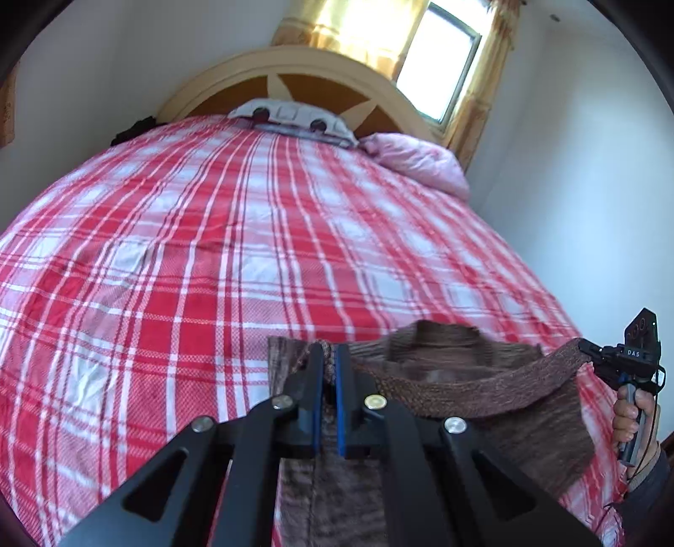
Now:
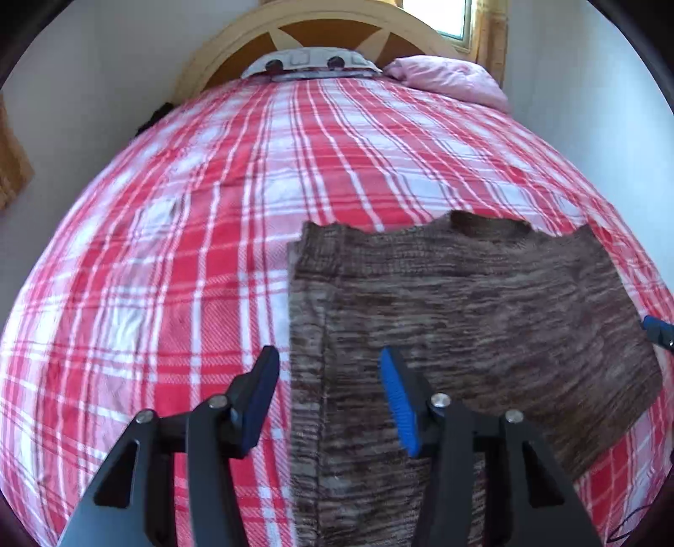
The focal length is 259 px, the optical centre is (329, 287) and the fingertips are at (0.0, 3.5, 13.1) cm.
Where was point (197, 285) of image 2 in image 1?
[170, 359]
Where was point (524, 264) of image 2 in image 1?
[473, 371]
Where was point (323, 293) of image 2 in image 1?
[301, 391]
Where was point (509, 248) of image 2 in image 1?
[460, 355]
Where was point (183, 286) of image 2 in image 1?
[154, 356]
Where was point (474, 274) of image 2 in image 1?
[431, 381]
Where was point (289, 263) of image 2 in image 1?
[270, 358]
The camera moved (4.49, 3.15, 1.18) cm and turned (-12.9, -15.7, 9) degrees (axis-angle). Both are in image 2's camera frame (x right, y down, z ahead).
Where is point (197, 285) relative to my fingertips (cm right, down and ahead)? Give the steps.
Same point in image 1: (170, 359)
Lens distortion: too large to triangulate
Depth by eye ~ 20.3 cm
Right of the camera ~ -11.4 cm
Down from the camera ~ -0.2 cm
Offset = (right, down, depth) - fingertips = (-11.4, -0.2, 20.3) - (0.0, 3.5, 13.1) = (-11.4, -3.7, 7.2) cm
Would closing now pinch that exact spot? no
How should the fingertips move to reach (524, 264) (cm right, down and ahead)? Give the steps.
Same point in image 1: (473, 371)
Lens distortion: too large to triangulate
Depth by eye ~ 19.6 cm
Right of the camera ~ 18.8 cm
Down from the camera ~ -2.2 cm
Offset = (right, down, depth) - fingertips = (18.8, -2.2, 19.6) - (0.0, 3.5, 13.1) = (18.8, -5.7, 6.5) cm
Would closing now pinch that exact spot? no
